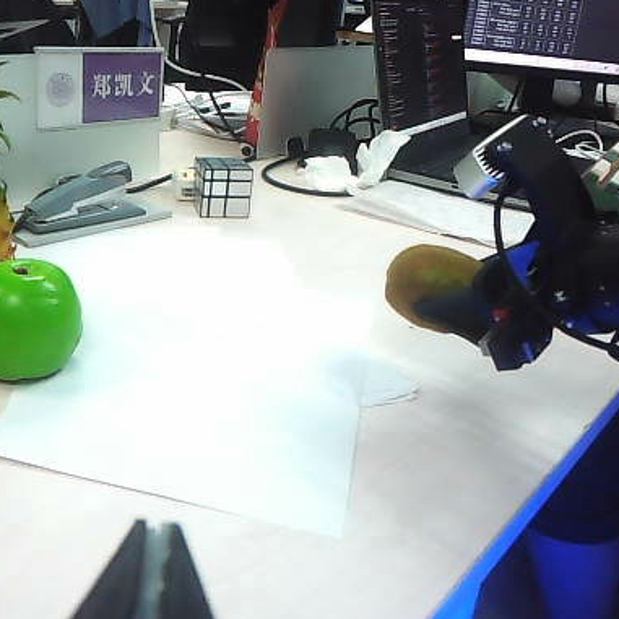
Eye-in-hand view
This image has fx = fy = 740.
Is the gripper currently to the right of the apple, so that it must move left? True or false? True.
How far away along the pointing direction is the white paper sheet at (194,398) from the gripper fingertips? 30.3 cm.
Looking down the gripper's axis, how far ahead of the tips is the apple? 31.7 cm.
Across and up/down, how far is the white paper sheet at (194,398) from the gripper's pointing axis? 1.6 cm left, 24.3 cm down.
